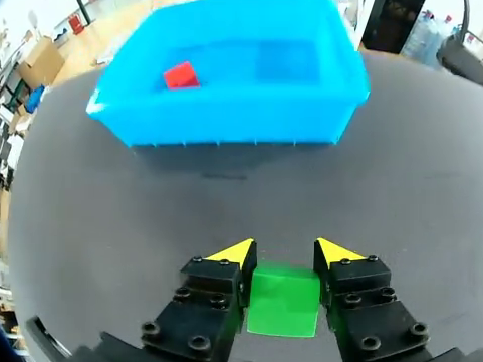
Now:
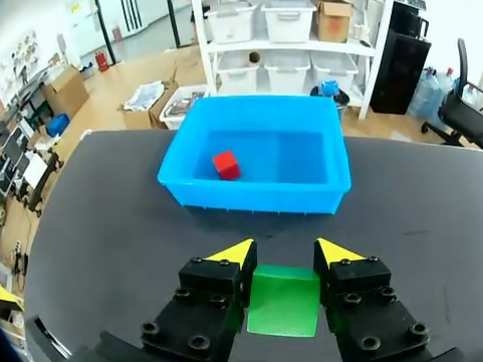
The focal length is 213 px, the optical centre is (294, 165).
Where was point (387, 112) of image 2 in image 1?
[379, 49]
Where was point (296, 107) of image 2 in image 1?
[282, 5]
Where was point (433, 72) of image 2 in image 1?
[431, 16]
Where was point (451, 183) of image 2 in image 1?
[472, 120]
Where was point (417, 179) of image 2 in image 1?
[436, 108]
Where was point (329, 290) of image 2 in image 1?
on the gripper
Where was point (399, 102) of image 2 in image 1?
[392, 41]
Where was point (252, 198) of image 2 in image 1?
[213, 119]
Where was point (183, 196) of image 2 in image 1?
[126, 132]
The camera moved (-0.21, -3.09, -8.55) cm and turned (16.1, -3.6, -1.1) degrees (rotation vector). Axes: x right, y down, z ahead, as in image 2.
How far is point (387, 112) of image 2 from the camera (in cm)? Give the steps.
Match in image 1: (379, 49)
Lens distortion: too large to triangulate
Depth ~ 160.2 cm
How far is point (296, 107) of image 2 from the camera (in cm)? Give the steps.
Match in image 1: (282, 5)
Lens distortion: too large to triangulate
Depth ~ 32.5 cm
